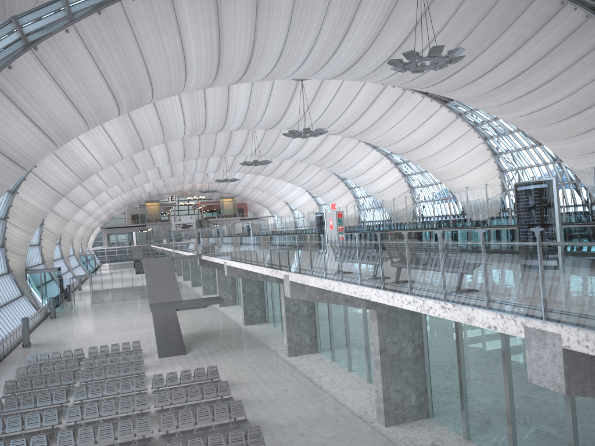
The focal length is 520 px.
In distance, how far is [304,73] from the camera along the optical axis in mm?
35710

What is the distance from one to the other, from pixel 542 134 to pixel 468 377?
34.4 m

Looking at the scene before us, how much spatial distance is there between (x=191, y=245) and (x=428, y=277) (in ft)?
101

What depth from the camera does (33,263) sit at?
5507 cm

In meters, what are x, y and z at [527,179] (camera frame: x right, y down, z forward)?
(6.38, -1.22, 14.31)

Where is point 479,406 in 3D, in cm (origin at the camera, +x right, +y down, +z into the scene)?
(494, 499, 1397)

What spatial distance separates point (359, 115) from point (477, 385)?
132 feet

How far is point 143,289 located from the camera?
51.5 metres

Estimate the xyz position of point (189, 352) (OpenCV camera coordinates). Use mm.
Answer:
(-5795, 6944, 27554)

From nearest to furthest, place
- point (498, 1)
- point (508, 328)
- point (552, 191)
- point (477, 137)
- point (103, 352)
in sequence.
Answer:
point (508, 328)
point (552, 191)
point (103, 352)
point (498, 1)
point (477, 137)

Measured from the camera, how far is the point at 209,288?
2128 inches

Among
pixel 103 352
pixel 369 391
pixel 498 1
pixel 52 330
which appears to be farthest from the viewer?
pixel 52 330

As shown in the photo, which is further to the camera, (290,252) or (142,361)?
(142,361)

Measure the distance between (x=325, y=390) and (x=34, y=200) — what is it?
111 feet

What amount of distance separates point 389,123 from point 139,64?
31364mm

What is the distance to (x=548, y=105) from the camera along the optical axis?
38.5 metres

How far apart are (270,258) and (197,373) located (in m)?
6.92

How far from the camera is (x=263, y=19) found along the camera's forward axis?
2779 cm

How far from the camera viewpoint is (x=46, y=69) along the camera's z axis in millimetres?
24237

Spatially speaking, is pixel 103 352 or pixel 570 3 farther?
pixel 570 3

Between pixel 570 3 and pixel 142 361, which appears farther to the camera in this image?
pixel 570 3

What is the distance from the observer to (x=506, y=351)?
502 inches

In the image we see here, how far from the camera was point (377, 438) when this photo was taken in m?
14.9
